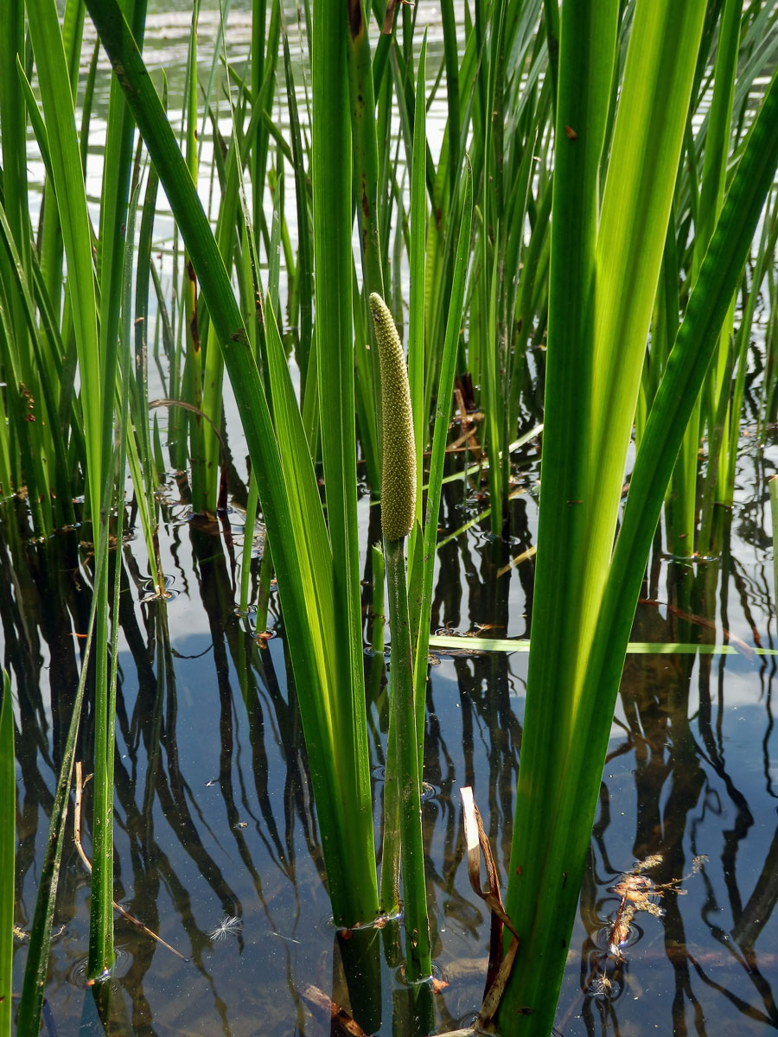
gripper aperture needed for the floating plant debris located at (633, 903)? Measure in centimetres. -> About 2 centimetres
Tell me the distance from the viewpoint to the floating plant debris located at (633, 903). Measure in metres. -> About 0.40 metres
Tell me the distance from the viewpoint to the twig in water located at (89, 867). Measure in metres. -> About 0.42 metres
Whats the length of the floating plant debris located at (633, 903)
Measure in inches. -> About 2 inches
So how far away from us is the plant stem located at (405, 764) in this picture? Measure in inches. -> About 14 inches
